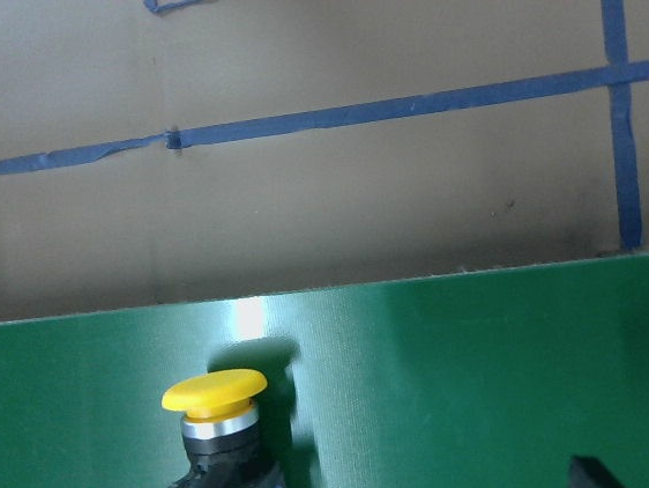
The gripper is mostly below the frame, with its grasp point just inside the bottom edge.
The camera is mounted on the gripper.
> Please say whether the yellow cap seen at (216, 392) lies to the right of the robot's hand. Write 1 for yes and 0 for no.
0
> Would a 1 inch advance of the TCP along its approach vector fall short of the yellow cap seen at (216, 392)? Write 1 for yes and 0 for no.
1
